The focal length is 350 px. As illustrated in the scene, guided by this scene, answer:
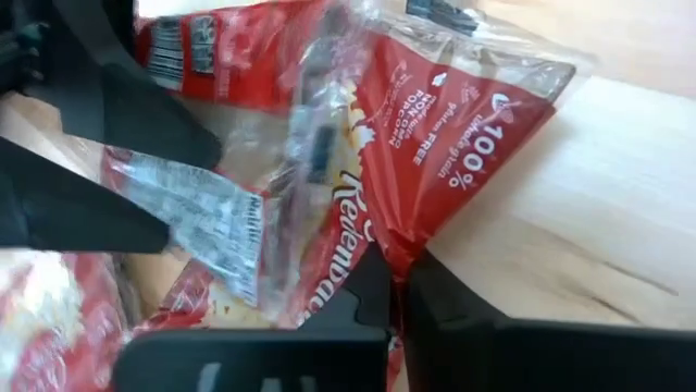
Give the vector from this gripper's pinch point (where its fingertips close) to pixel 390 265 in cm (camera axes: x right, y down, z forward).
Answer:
(0.1, 0.0, -1.4)

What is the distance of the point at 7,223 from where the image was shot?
10.6cm

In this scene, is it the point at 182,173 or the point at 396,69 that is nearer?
the point at 396,69

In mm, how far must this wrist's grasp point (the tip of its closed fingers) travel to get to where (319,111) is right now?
58

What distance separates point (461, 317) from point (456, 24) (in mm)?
86

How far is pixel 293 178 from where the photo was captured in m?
0.13

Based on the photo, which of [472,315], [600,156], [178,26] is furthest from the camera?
[178,26]

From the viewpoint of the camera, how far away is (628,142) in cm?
8.2

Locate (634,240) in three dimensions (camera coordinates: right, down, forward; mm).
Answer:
(65, 10, 80)

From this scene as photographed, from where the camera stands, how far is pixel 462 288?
0.07 meters

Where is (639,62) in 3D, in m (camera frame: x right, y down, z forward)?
(0.069, -0.032, 0.083)

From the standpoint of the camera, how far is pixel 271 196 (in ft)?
0.45

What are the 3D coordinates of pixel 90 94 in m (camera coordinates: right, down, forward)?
(-0.108, -0.043, 0.146)

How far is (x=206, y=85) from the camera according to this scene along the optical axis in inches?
6.41

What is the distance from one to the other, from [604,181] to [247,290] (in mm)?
124

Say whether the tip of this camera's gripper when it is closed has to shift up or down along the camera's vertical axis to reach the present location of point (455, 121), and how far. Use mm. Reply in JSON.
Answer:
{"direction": "up", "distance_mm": 39}

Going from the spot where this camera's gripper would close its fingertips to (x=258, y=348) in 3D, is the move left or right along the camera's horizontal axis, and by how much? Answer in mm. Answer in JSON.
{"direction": "left", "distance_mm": 19}

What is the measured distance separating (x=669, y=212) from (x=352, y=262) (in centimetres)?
7.9

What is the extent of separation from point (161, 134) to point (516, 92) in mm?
138

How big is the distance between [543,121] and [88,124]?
17.6cm

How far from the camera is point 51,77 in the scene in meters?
0.14

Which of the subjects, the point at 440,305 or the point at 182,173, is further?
the point at 182,173

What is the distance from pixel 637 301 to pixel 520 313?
0.03 m

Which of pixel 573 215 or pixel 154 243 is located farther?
pixel 154 243

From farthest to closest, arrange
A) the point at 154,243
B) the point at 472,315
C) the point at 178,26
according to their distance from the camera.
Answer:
the point at 178,26 → the point at 154,243 → the point at 472,315

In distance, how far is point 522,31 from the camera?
99mm

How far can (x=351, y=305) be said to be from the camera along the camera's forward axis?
66 mm
